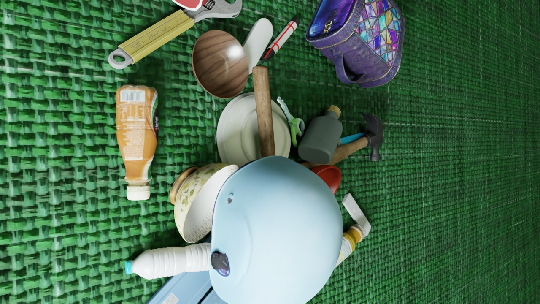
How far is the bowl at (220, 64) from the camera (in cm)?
68.6
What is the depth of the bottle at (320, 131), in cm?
84.0
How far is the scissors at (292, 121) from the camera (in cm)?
76.8
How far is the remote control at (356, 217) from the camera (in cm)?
96.6
